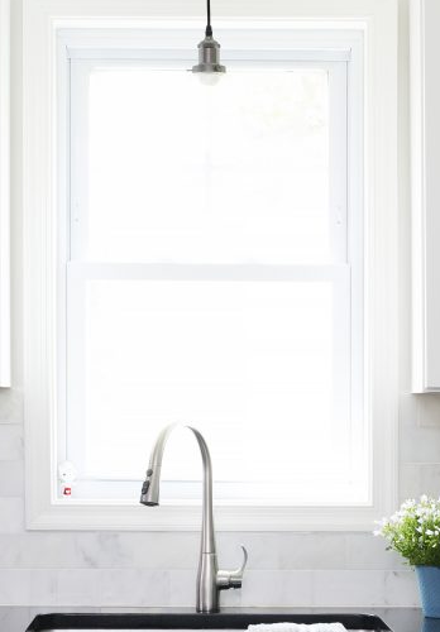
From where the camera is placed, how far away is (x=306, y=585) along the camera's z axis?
9.97ft

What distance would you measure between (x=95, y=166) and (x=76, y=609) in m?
1.14

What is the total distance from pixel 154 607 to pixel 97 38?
1.44 m

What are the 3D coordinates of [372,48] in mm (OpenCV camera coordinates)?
(374, -651, 3173)

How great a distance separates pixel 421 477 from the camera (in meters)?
3.08

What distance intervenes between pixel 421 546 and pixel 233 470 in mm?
581

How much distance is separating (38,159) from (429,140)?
95 centimetres

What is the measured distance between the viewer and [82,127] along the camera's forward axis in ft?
10.8

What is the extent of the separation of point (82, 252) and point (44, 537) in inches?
29.1

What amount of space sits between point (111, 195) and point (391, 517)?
3.59 ft

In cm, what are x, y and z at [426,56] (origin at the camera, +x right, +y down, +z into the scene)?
(46, -58, 290)

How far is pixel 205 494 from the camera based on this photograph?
2.90 meters

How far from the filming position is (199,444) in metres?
2.91

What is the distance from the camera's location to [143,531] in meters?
3.06

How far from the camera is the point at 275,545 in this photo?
10.0ft

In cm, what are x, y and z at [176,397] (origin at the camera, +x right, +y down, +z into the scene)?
(-11, 21, 322)

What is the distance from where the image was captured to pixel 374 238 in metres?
3.14

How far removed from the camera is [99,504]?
3.07 m
